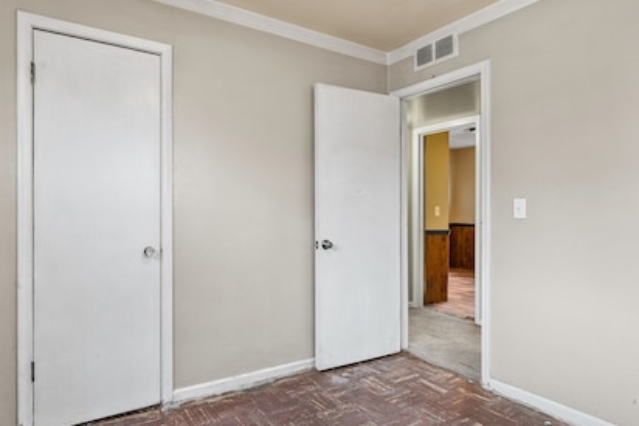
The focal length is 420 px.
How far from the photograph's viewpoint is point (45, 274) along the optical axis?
228 centimetres

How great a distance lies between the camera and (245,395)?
2.83 metres

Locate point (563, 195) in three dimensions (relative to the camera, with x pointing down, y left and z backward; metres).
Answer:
(-0.11, -1.41, -2.43)

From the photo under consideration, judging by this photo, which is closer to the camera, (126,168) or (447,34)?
(126,168)

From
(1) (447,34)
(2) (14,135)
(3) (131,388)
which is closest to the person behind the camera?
(2) (14,135)

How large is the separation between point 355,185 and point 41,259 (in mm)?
2091

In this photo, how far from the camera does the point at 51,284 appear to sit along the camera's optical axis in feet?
7.54

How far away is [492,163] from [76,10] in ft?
8.82

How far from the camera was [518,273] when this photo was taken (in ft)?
8.84

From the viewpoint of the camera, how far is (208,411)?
2629mm

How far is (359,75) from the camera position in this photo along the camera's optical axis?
3.47 meters

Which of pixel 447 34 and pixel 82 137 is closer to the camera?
pixel 82 137

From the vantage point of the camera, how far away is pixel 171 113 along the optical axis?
2598 mm

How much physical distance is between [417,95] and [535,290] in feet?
5.64

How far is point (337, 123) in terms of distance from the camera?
126 inches

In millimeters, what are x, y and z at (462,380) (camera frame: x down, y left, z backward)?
(1164, -1009, -3041)

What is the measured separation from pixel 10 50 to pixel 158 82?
74cm

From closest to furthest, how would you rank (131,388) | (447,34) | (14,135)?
(14,135)
(131,388)
(447,34)

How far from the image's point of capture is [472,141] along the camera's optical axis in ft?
25.5

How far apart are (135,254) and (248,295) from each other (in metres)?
0.81

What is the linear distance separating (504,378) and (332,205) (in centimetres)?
162

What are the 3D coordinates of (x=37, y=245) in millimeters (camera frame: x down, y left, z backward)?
(165, 1489, -2256)

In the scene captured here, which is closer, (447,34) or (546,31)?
(546,31)
